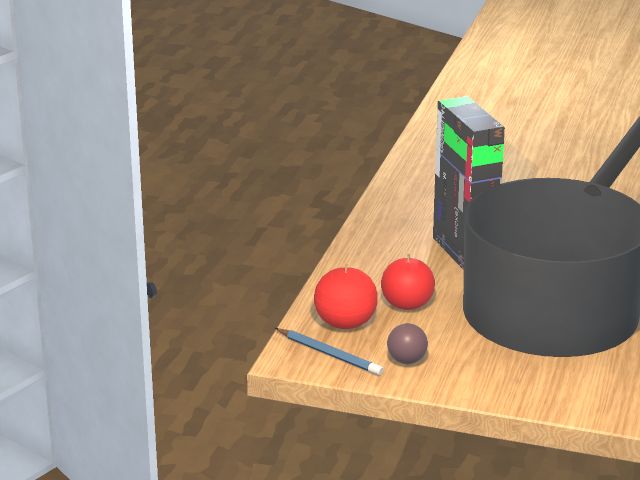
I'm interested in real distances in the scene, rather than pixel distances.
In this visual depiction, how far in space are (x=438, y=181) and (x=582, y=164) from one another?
0.309 meters

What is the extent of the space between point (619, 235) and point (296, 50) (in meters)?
3.246

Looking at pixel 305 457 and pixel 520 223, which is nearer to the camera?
pixel 520 223

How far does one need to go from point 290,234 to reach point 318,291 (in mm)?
2182

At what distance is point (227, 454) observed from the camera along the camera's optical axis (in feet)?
10.329

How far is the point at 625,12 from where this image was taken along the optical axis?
2660mm

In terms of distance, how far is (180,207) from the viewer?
160.34 inches

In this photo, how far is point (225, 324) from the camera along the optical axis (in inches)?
140.76

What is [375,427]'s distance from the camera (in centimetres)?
322.8

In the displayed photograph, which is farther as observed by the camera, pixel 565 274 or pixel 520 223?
pixel 520 223

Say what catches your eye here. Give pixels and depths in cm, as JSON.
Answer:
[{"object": "ball", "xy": [407, 343], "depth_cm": 169.7}, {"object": "pot", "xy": [555, 290], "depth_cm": 169.6}]

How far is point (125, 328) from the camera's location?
2683 mm

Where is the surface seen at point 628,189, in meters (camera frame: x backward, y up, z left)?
(-2.088, 0.064, -0.392)

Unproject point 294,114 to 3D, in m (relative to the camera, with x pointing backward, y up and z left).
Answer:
(-4.578, 0.350, 0.071)

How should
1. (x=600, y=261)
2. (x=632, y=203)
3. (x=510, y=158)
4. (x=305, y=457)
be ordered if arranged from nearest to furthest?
1. (x=600, y=261)
2. (x=632, y=203)
3. (x=510, y=158)
4. (x=305, y=457)

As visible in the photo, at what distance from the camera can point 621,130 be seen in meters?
2.250

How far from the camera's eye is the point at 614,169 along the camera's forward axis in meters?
1.865

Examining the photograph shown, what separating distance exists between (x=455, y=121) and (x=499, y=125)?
0.054m
